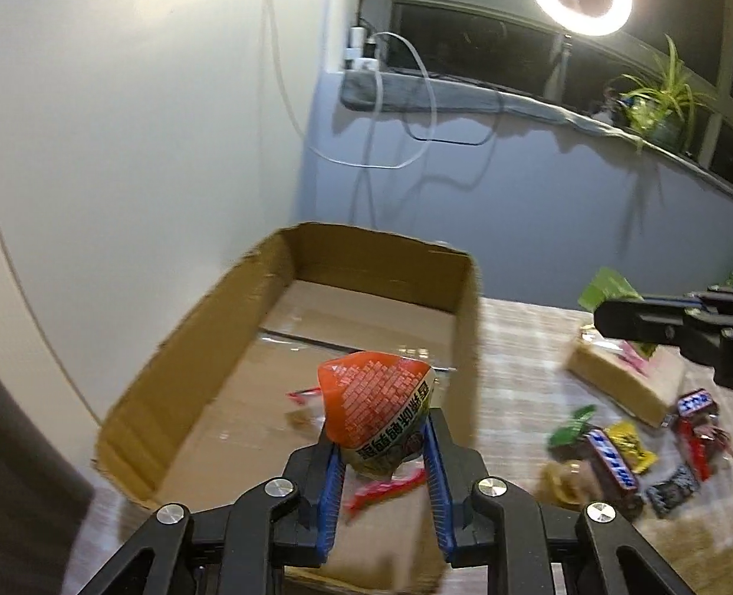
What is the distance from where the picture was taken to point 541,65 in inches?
42.49

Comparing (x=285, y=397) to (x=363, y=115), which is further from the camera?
(x=363, y=115)

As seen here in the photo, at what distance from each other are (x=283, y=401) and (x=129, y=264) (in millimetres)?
147

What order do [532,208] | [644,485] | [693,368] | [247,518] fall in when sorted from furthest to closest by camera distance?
[532,208] → [693,368] → [644,485] → [247,518]

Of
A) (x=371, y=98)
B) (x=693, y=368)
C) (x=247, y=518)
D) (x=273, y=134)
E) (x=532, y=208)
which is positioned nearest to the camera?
(x=247, y=518)

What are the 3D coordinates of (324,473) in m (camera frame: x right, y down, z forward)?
(-0.011, 0.044, 0.083)

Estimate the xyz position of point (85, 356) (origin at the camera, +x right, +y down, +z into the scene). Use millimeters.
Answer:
(-178, 33, 176)

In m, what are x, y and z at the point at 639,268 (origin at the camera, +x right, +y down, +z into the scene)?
(0.660, -0.086, 0.701)

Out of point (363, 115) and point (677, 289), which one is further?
point (677, 289)

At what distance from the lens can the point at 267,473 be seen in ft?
0.609

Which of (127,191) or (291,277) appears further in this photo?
(291,277)

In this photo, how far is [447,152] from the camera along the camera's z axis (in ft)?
2.130

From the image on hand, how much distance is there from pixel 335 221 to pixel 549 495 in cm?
67.7

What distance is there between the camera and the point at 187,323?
0.669ft

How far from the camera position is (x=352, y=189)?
72.0cm

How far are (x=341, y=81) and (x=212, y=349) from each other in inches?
22.37

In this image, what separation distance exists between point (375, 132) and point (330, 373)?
0.643 metres

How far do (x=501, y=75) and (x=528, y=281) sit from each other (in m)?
0.920

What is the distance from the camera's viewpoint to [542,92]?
113.9 cm

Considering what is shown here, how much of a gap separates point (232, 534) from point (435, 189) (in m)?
0.710

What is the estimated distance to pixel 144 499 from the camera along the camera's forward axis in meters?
0.152

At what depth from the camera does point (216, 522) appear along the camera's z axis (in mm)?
66

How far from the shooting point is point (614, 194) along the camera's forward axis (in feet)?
2.050
